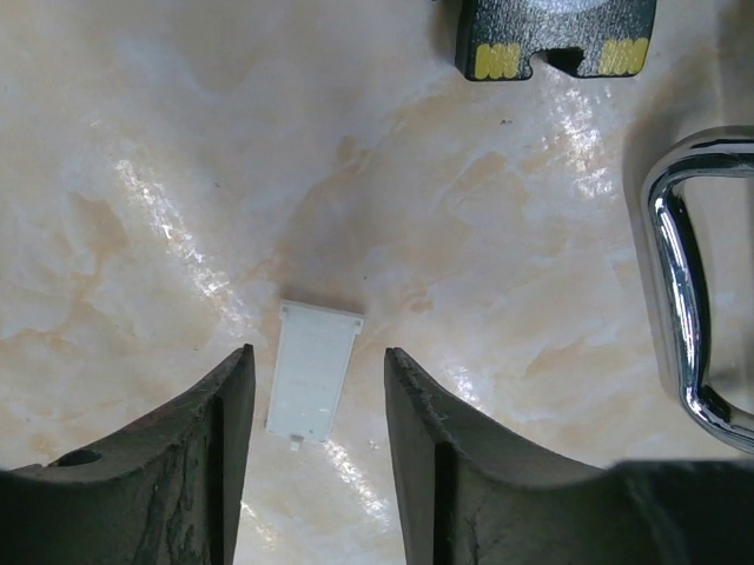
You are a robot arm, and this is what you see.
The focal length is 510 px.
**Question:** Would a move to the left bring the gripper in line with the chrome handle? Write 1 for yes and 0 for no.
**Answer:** 0

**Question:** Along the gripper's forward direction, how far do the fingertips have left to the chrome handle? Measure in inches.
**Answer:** around 0.3 inches

